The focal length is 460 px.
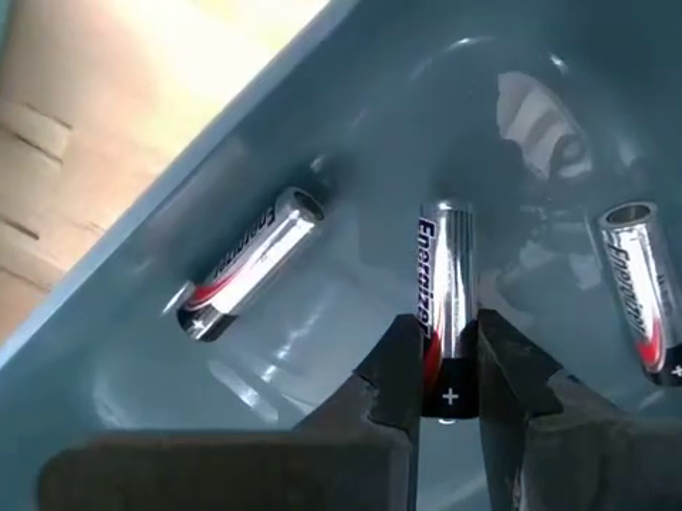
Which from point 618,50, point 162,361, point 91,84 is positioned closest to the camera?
point 618,50

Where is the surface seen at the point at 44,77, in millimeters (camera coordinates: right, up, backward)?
(-75, 45, -125)

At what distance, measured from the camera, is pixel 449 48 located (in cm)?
10.3

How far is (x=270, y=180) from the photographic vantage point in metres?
0.118

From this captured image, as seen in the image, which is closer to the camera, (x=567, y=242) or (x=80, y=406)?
(x=567, y=242)

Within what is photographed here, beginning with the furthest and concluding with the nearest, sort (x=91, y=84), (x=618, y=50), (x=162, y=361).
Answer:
(x=162, y=361), (x=91, y=84), (x=618, y=50)

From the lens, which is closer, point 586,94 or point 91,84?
point 586,94

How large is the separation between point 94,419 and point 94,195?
0.234 ft

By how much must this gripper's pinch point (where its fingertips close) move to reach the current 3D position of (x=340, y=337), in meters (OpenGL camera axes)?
(-0.021, -0.004, -0.028)

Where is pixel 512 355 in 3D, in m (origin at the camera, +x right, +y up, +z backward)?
(0.031, -0.018, -0.080)

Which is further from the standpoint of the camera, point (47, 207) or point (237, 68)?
point (47, 207)

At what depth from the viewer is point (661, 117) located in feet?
0.324

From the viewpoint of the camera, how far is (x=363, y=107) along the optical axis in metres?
0.110

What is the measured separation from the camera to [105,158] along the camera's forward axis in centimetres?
13.0

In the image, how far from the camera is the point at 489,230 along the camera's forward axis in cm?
11.5

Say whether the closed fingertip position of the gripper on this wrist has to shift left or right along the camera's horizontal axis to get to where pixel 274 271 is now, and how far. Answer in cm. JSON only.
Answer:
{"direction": "left", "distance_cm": 3.8}

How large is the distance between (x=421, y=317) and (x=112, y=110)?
0.095 metres

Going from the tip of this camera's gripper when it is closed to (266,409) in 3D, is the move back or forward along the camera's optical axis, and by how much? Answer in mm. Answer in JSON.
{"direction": "forward", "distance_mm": 43}

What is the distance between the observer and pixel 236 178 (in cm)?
11.3

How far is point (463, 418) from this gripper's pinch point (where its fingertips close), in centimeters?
2.2

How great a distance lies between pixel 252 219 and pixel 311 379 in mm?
54

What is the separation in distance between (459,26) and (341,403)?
85mm

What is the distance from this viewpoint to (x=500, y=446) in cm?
7.2

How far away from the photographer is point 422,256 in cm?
10.1

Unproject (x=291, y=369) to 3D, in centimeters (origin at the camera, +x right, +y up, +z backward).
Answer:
(-1.5, -3.5, -14.2)

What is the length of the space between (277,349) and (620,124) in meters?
0.109

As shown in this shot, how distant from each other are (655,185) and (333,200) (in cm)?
7.9
